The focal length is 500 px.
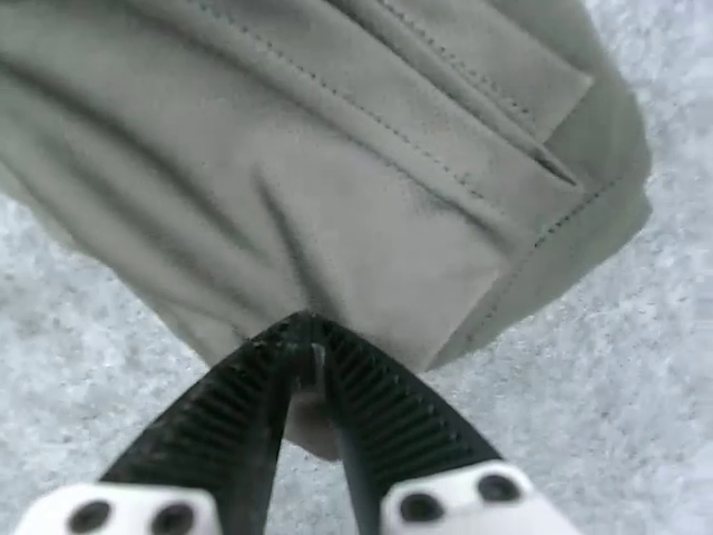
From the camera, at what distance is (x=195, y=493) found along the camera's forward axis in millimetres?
76

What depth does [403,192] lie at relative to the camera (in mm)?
123

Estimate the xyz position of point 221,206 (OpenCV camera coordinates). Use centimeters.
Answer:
(-3.1, -1.3, 12.0)

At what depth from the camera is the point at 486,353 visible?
15.6 cm

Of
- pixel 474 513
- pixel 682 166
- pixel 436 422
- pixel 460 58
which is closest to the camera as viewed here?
pixel 474 513

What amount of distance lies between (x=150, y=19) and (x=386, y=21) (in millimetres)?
49

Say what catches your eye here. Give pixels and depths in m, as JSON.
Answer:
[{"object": "olive shirt", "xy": [334, 167], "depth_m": 0.119}]

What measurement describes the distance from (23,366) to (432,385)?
0.117 m

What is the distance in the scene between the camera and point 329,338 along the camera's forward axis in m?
0.122

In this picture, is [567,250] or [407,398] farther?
[567,250]

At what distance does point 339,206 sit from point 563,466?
0.128 m

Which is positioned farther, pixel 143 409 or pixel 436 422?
pixel 143 409

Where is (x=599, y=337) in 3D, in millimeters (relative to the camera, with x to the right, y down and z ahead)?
(77, 24, 158)

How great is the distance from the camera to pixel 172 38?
10.6 cm

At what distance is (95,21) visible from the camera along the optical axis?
0.105 metres

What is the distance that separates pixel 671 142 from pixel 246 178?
11.0cm

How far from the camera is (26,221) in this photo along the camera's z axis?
12.3 cm

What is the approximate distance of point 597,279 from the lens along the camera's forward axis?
0.491ft
